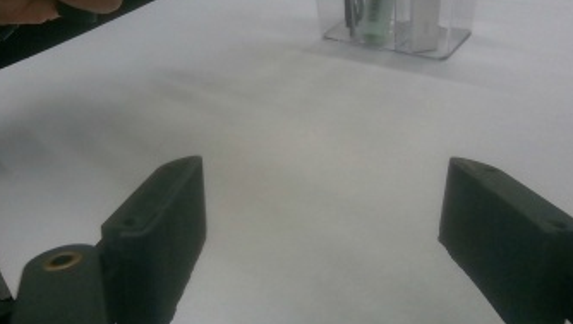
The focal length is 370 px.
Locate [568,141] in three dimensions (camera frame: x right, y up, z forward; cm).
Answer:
(16.0, 1.2, 20.9)

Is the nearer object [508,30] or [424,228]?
[424,228]

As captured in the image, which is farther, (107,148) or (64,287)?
(107,148)

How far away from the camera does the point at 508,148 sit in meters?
0.214

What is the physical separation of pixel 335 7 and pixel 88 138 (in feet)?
0.792

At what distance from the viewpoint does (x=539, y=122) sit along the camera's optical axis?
0.737 ft

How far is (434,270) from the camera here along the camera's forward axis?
0.169 metres

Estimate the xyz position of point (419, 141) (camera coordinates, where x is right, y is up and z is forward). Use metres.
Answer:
(0.083, 0.013, 0.233)

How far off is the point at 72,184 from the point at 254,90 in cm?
15.7

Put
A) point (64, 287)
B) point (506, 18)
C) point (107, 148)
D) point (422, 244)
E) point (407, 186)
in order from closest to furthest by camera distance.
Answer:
1. point (64, 287)
2. point (422, 244)
3. point (407, 186)
4. point (107, 148)
5. point (506, 18)

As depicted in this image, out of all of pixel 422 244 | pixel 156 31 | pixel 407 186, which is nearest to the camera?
pixel 422 244

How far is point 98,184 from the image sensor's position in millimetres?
263

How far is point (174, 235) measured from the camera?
0.252ft

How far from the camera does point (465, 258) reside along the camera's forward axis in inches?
3.53

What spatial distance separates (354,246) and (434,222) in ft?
0.140

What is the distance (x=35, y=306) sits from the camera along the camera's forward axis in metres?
0.054

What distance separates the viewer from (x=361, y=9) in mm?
313

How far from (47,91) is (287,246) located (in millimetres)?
344

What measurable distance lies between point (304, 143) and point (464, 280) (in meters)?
0.129

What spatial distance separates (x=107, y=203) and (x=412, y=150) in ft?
0.656

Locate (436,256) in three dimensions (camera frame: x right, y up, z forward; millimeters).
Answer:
(70, -44, 174)

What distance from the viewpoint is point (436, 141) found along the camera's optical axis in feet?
0.754

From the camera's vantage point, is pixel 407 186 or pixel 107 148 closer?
pixel 407 186
